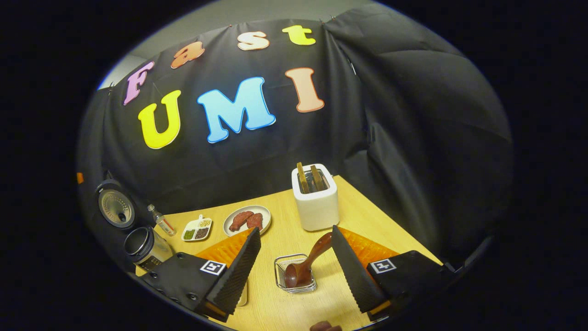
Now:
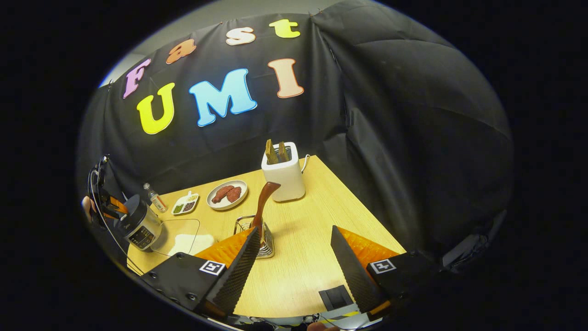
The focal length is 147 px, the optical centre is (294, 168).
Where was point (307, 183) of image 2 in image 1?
[341, 209]
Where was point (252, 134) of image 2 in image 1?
[270, 152]
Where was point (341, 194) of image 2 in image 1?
[377, 219]
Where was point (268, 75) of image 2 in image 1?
[285, 85]
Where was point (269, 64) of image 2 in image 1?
[286, 73]
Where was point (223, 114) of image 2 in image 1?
[237, 129]
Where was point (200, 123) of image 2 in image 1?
[211, 139]
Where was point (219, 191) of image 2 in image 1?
[236, 218]
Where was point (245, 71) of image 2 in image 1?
[261, 80]
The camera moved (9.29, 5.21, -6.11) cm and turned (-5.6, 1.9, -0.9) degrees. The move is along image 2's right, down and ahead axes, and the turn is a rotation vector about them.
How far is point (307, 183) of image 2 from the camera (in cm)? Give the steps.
Match in image 1: (341, 209)
Lens distortion: too large to triangulate
Depth: about 59.5 cm
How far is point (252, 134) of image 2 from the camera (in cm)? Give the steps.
Match in image 1: (270, 152)
Lens distortion: too large to triangulate
Depth: about 79.6 cm
